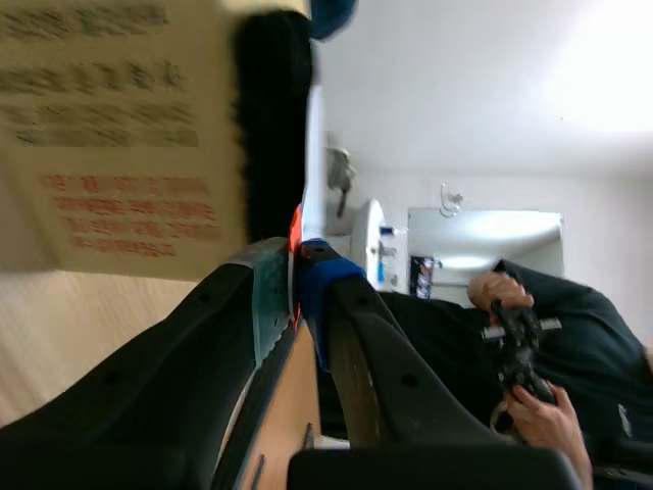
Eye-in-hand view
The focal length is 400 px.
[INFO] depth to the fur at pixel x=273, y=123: 0.123 m
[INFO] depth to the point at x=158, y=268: 0.160 m
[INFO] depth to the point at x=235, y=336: 0.090 m
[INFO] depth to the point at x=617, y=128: 1.702 m
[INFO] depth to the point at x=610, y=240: 2.194 m
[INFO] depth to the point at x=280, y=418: 0.535 m
